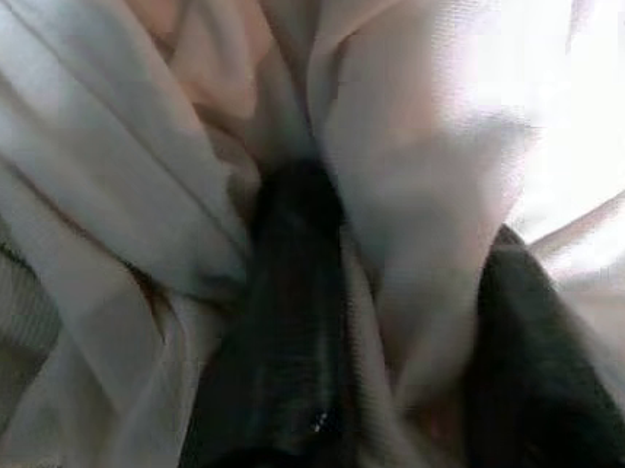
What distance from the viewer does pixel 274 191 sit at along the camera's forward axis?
7.8cm

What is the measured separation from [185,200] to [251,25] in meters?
0.025

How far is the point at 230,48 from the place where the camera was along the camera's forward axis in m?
0.075

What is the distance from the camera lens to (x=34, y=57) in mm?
69

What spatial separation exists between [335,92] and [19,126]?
0.038 metres

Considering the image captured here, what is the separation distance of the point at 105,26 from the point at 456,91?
0.041 meters

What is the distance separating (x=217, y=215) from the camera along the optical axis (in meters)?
0.076

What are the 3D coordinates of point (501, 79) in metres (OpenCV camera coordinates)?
(0.021, -0.017, 0.065)

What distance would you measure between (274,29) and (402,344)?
4.5 centimetres

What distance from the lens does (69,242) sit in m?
0.074

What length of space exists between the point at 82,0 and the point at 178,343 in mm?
44

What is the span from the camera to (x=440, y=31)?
0.209 ft

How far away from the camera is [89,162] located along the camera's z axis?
0.072m

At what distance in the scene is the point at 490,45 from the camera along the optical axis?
0.211 ft

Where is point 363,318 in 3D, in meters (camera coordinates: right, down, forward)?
(0.006, 0.009, 0.064)

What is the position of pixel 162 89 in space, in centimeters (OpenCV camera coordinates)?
(-1.8, -1.7, 7.0)

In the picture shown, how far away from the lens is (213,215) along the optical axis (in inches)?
3.00

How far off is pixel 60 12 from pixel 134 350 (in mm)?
43
